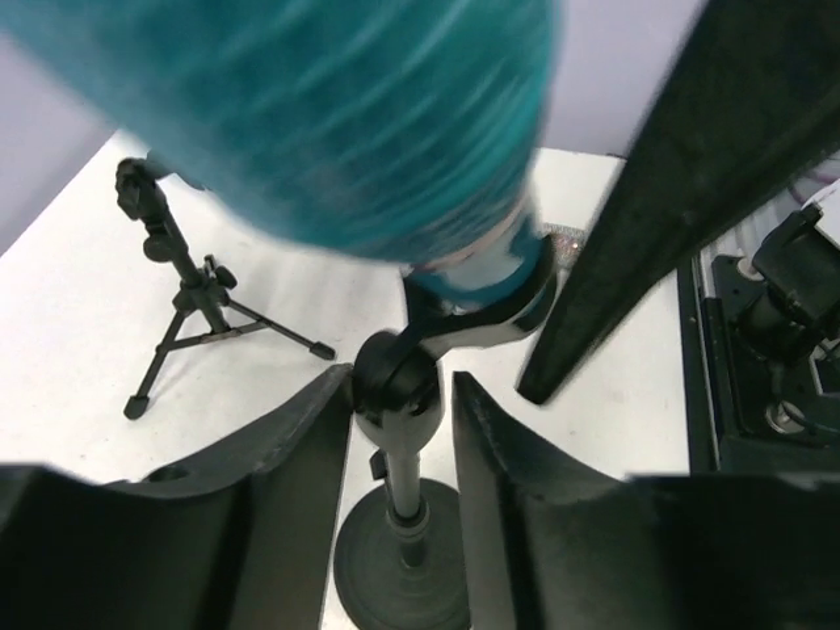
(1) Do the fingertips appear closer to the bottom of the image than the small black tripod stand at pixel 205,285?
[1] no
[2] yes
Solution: 2
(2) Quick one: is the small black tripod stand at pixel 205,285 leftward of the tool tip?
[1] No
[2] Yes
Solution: 2
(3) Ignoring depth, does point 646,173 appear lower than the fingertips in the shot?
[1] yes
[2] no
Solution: 2
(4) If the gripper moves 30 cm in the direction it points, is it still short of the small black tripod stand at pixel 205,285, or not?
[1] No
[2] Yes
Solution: 1
